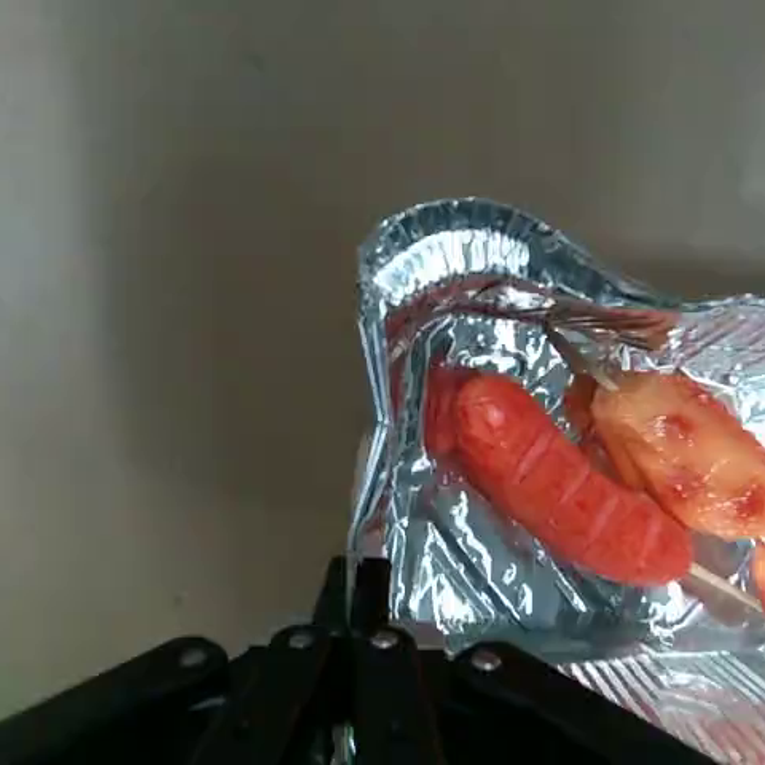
If the photo were flipped horizontally, which side would the scored red sausage be on, left or right? Left
Suppose a robot must pull the scored red sausage, not push it, so it lines up with the image centre. Which side of the scored red sausage should the gripper hold, left or right? Left
